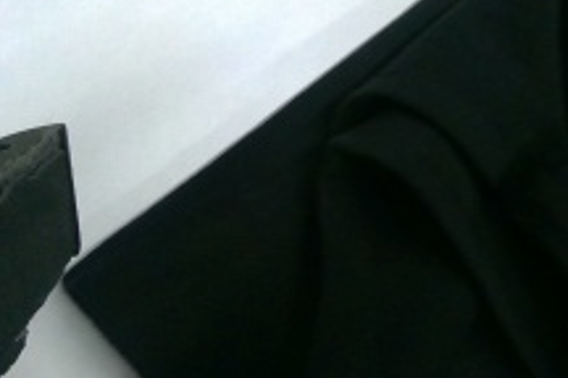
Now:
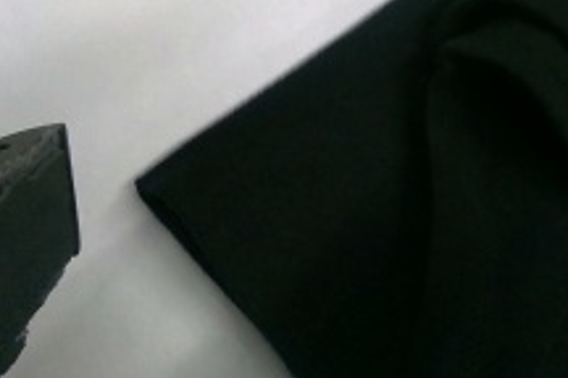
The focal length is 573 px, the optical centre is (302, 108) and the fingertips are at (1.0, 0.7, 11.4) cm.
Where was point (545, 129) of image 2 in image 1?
[424, 209]
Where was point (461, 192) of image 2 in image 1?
[350, 269]
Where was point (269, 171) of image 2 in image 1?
[176, 263]
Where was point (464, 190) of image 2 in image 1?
[352, 267]
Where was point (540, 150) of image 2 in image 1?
[421, 227]
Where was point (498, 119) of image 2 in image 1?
[383, 202]
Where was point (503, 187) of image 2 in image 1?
[389, 262]
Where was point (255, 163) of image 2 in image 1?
[164, 256]
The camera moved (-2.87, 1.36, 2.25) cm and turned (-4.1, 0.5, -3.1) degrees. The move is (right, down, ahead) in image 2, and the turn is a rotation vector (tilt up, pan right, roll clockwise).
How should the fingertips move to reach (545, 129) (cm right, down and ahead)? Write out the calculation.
Same point in image 1: (424, 209)
Lens distortion: small
Corrected for the turn = (424, 209) rotated by (4.1, -0.5, 3.1) degrees = (413, 173)
Shift in x = 413 - 545 = -132 px
Pixels from centre = 413 - 302 = 111 px
Depth = (focal length * move right - pixels from centre * move ahead) / shift = (573 * (-2.87) - 111 * 2.25) / (-132) = (-1644.51 - 249.75) / (-132) = -1894.26 / (-132) = 14.4 cm
Right of the camera = (x - centre x) * depth / focal length = (545 - 302) * 14.4 / 573 = 6.1 cm
Down from the camera = (y - centre y) * depth / focal length = (129 - 108) * 14.4 / 573 = 0.5 cm
From the fingertips = (right, down, depth) - fingertips = (6.1, 0.5, 14.4) - (1.0, 0.7, 11.4) = (5.1, -0.2, 3.0) cm
Between the fingers? no
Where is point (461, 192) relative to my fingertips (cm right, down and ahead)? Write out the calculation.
Same point in image 1: (350, 269)
Lens distortion: small
Corrected for the turn = (350, 269) rotated by (4.1, -0.5, 3.1) degrees = (337, 228)
Shift in x = 337 - 461 = -124 px
Pixels from centre = 337 - 302 = 35 px
Depth = (focal length * move right - pixels from centre * move ahead) / shift = (573 * (-2.87) - 35 * 2.25) / (-124) = (-1644.51 - 78.75) / (-124) = -1723.26 / (-124) = 13.9 cm
Right of the camera = (x - centre x) * depth / focal length = (461 - 302) * 13.9 / 573 = 3.9 cm
Down from the camera = (y - centre y) * depth / focal length = (192 - 108) * 13.9 / 573 = 2.0 cm
From the fingertips = (right, down, depth) - fingertips = (3.9, 2.0, 13.9) - (1.0, 0.7, 11.4) = (2.9, 1.3, 2.5) cm
Between the fingers? no
